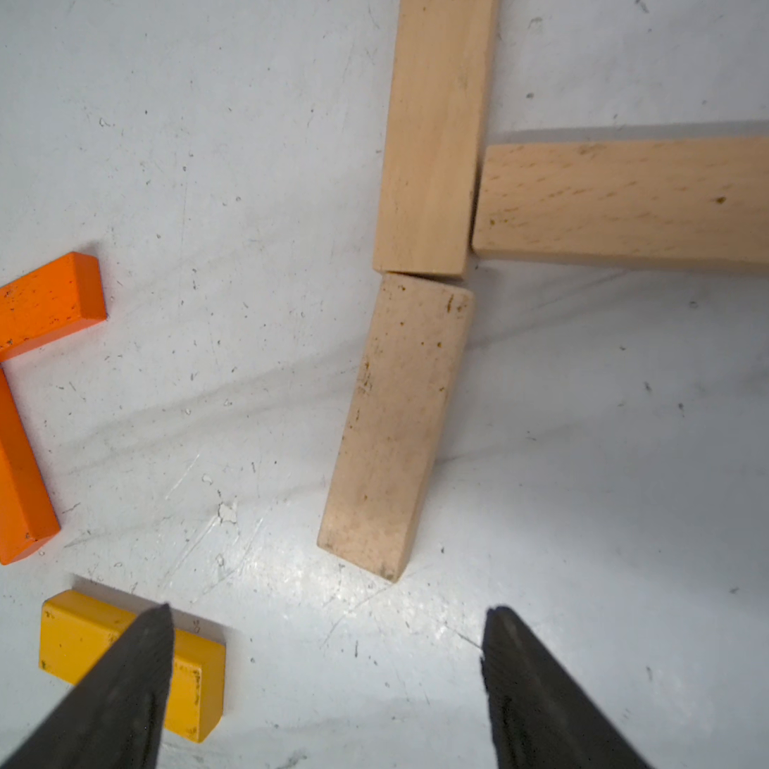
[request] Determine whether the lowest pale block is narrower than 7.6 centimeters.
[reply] Yes.
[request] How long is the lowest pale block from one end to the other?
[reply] 8.9 centimeters.
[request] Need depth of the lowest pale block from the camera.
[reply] 15.0 centimeters.
